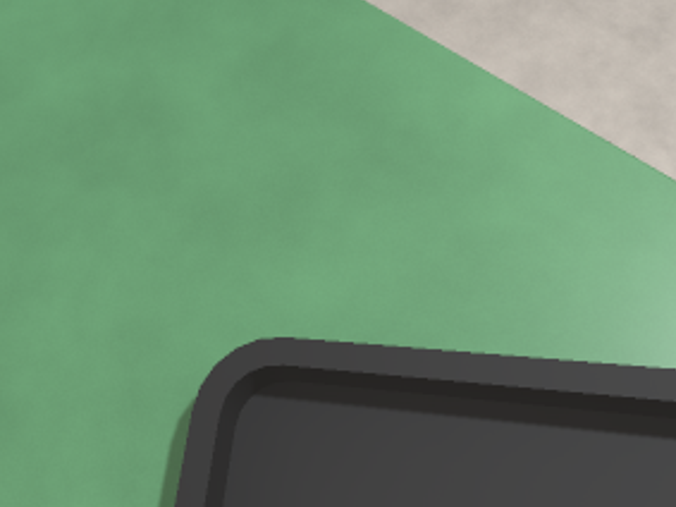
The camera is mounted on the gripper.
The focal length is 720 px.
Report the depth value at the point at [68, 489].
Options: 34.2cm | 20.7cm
20.7cm
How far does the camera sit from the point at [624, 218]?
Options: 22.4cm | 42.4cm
22.4cm
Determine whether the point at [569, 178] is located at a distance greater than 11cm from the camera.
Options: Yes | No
Yes
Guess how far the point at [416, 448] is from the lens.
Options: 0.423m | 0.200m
0.200m
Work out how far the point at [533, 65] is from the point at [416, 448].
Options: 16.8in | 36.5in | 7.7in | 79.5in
36.5in
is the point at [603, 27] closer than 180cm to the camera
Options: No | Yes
Yes
